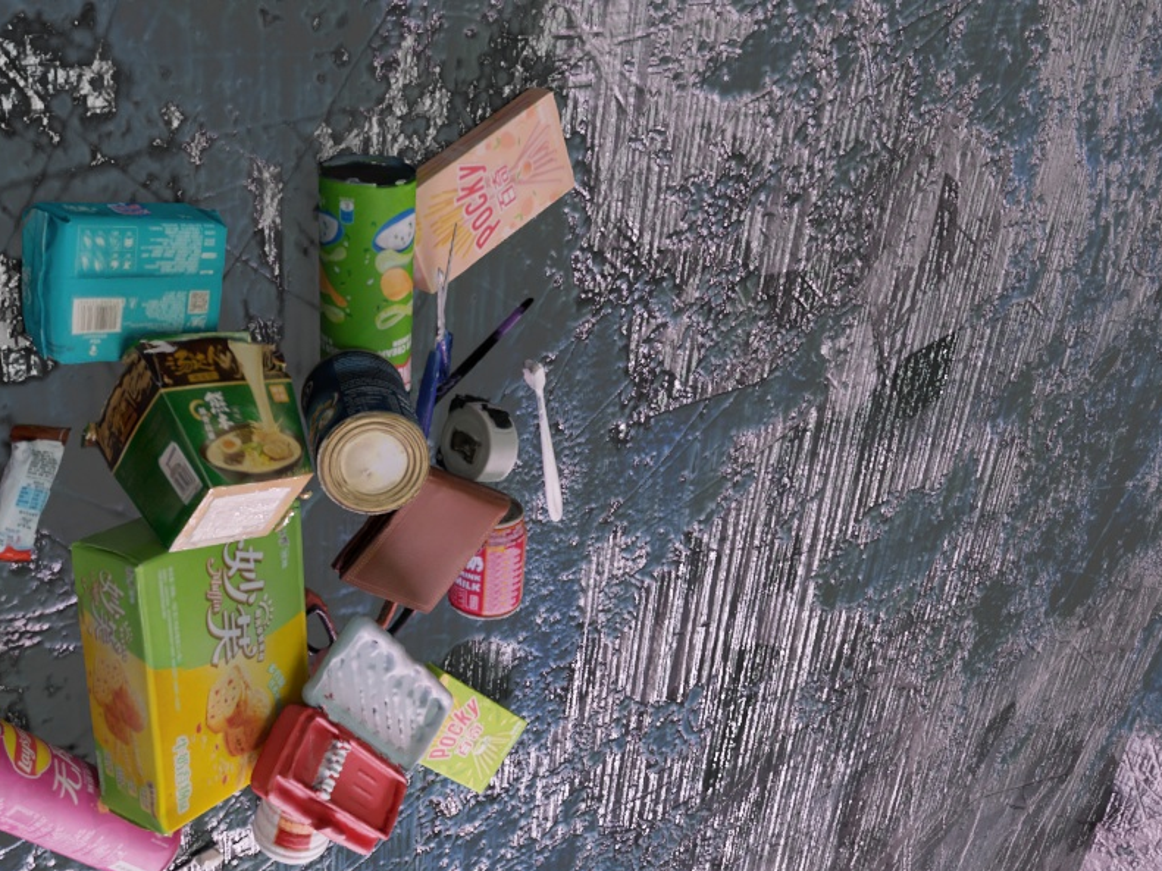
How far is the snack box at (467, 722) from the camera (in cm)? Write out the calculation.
Edge pixels: (429, 667), (526, 724)
Actual size ≈ 10.6 cm
Apparent size = sqrt((526 - 429)^2 + (724 - 667)^2) = 113 px
Focal length ≈ 1350 px
Distance from the camera = focal length * actual size / apparent size = 1350 * 10.6 / 113 = 126.6 cm
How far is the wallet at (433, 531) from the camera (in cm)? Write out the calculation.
Edge pixels: (463, 479), (374, 595)
Actual size ≈ 11.8 cm
Apparent size = sqrt((463 - 374)^2 + (595 - 479)^2) = 146 px
Distance from the camera = focal length * actual size / apparent size = 1350 * 11.8 / 146 = 109.1 cm
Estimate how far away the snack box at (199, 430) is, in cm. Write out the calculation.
Edge pixels: (86, 441), (306, 441)
Actual size ≈ 14.3 cm
Apparent size = 306 - 86 = 220 px
Distance from the camera = focal length * actual size / apparent size = 1350 * 14.3 / 220 = 87.8 cm
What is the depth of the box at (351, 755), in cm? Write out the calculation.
Edge pixels: (390, 634), (279, 862)
Actual size ≈ 19.8 cm
Apparent size = sqrt((390 - 279)^2 + (862 - 634)^2) = 254 px
Distance from the camera = focal length * actual size / apparent size = 1350 * 19.8 / 254 = 105.2 cm
